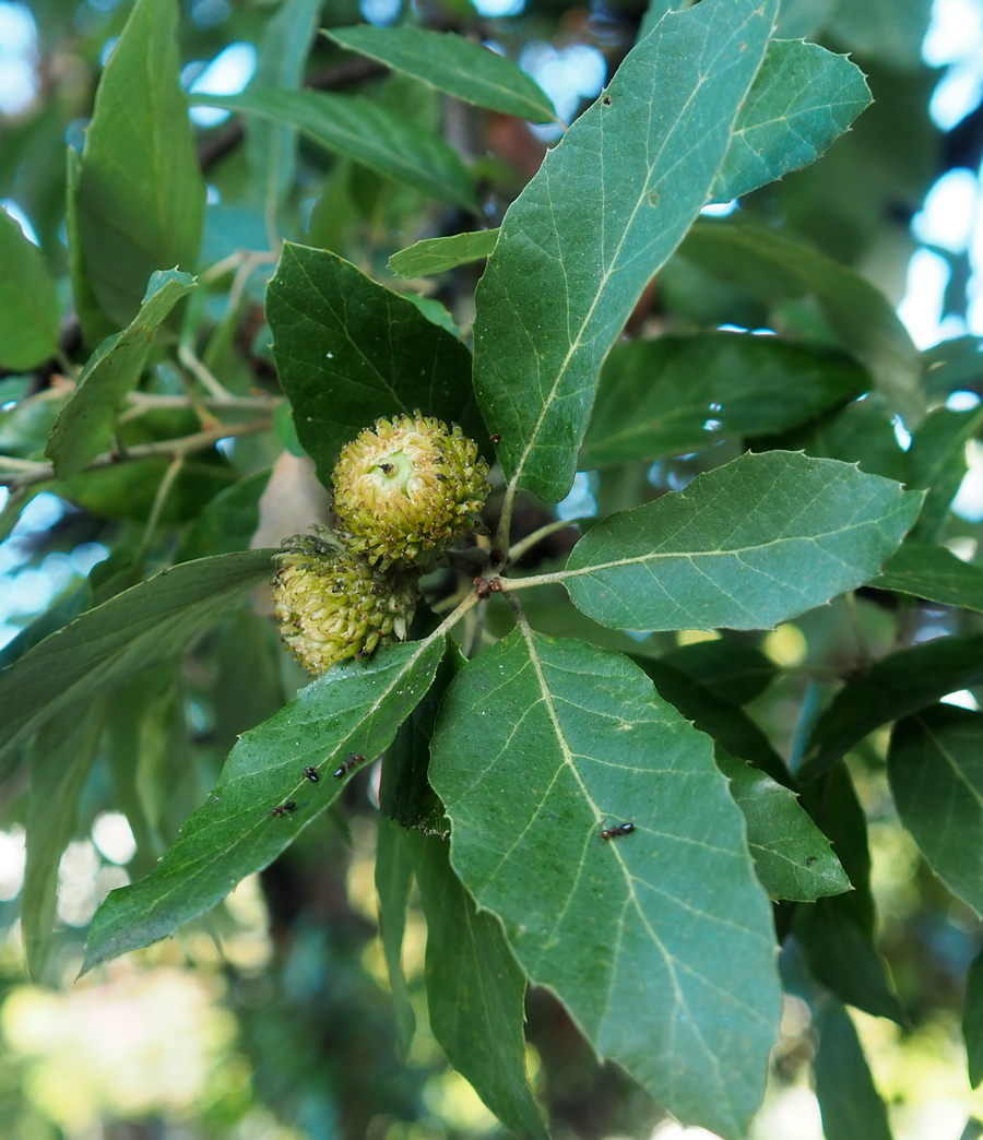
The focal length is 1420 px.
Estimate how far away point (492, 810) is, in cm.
14.5
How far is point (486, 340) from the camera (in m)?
0.161
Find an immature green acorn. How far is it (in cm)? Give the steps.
Position in the image: (409, 489)
Edge pixels: (345, 537), (473, 440)
Apparent size = √((473 - 345)² + (537 - 440)²) = 161 px
Physical size ≈ 1.8 cm
Distance from the camera = focal length · physical size / apparent size = 1420 · 1.8 / 161 = 15.9 cm
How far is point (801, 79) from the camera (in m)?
0.162
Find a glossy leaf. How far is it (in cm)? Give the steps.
Position in the image: (263, 788)
Edge pixels: (82, 970), (438, 639)
Apparent size = √((438 - 82)² + (970 - 639)²) = 486 px
Physical size ≈ 5.1 cm
Distance from the camera = focal length · physical size / apparent size = 1420 · 5.1 / 486 = 14.9 cm
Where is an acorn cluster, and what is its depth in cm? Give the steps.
Position in the image: (377, 539)
Edge pixels: (299, 660), (451, 425)
Apparent size = √((451 - 299)² + (660 - 425)²) = 280 px
Physical size ≈ 3.2 cm
Distance from the camera = focal length · physical size / apparent size = 1420 · 3.2 / 280 = 16.2 cm
